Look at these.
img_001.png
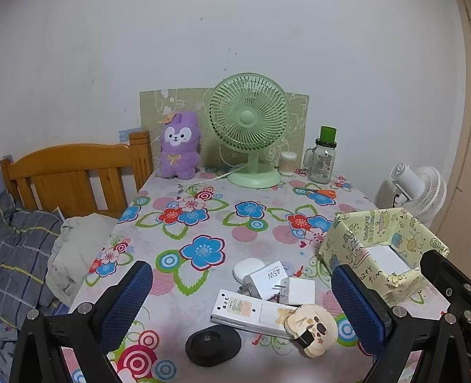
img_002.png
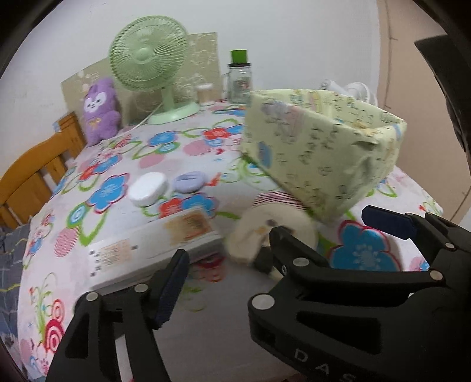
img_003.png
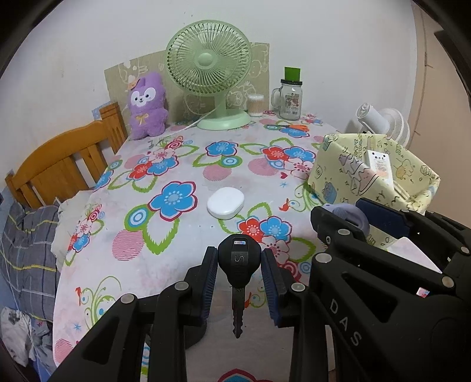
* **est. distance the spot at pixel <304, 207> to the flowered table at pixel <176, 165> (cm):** 26.6
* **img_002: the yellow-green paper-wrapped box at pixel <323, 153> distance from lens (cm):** 12.6
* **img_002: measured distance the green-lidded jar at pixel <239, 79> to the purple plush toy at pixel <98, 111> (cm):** 45.1
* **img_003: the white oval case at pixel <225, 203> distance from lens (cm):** 24.7
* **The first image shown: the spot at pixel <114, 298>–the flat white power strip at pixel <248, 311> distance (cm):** 21.4
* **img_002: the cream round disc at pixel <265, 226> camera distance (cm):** 15.7
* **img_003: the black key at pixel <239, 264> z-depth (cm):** 11.4
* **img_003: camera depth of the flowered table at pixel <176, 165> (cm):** 35.9
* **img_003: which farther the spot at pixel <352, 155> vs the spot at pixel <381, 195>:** spot at pixel <352, 155>
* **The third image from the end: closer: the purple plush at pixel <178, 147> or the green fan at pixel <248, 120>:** green fan
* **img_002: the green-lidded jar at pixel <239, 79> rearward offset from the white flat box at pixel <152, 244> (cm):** 32.8
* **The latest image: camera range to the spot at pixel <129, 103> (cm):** 44.3
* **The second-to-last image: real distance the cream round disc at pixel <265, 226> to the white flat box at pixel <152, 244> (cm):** 9.6
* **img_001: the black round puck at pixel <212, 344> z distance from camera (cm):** 21.2
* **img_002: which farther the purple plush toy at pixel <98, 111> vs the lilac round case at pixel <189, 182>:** purple plush toy
